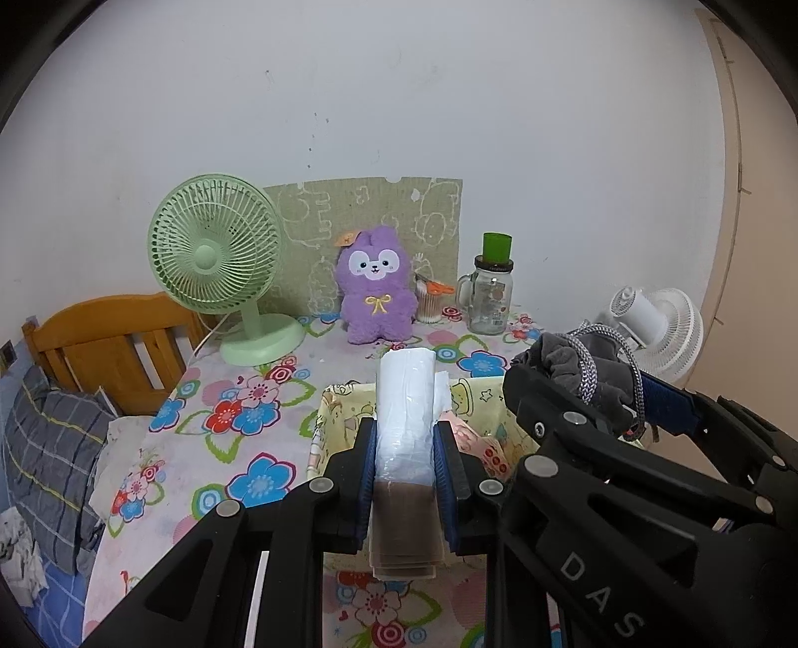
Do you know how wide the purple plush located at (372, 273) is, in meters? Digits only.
0.118

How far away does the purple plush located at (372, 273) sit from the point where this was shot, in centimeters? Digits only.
52.2

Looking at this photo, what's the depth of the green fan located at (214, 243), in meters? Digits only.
0.333

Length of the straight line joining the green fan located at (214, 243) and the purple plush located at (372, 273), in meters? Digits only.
0.272

